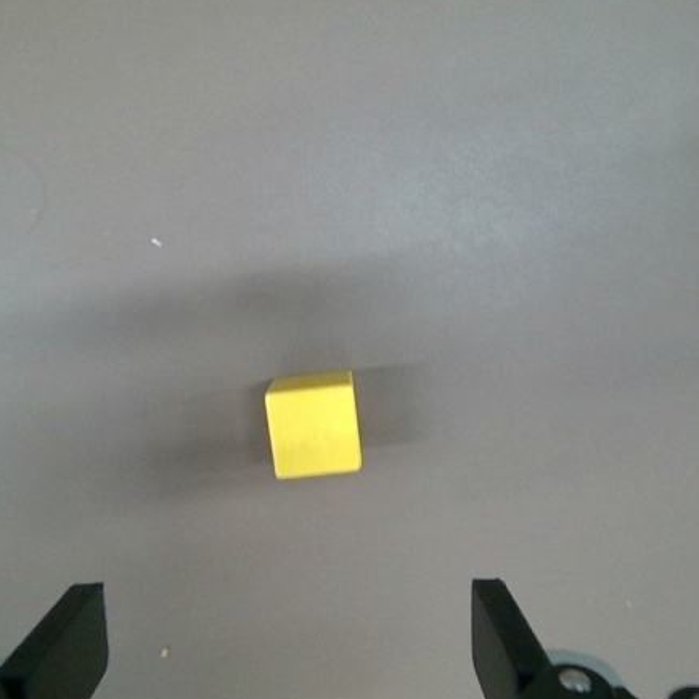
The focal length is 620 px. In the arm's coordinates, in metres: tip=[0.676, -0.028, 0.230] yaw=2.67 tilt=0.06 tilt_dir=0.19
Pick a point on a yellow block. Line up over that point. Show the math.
Yellow block: at (310, 410)
Going straight down, the gripper lands at: (323, 422)
Gap right in the picture ≈ -0.007 m
Gap up in the picture ≈ 0.007 m
Picture right, in the arm's axes = (cos(yaw), sin(yaw)) = (cos(2.67), sin(2.67)) = (-0.891, 0.454)
Picture up, in the arm's axes = (-sin(yaw), cos(yaw)) = (-0.454, -0.891)
Move = gap right × picture right + gap up × picture up = -0.007 × (-0.891, 0.454) + 0.007 × (-0.454, -0.891) = (0.003, -0.009) m
New position = tip + move = (0.676, -0.028) + (0.003, -0.009) = (0.679, -0.037) m
Distance to move = √(0.003² + (-0.009)²) = 0.009 m
Lined up already (within 0.02 m)? 0.009 < 0.02, so yes
